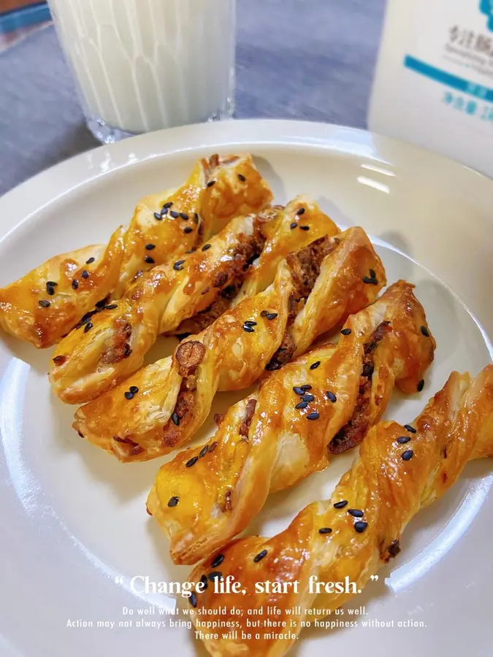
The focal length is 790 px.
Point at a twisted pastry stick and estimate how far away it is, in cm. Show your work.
Location: (231, 350)
Edges: (98, 444), (372, 247)
Size in pixels = sqrt((372 - 98)**2 + (444 - 247)**2) = 337 px
Physical size ~ 11.3 cm
Distance = focal length * physical size / size in pixels = 790 * 11.3 / 337 = 26.5 cm
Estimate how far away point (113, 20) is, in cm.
31.3
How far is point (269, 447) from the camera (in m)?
0.241
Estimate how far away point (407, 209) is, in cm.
31.7
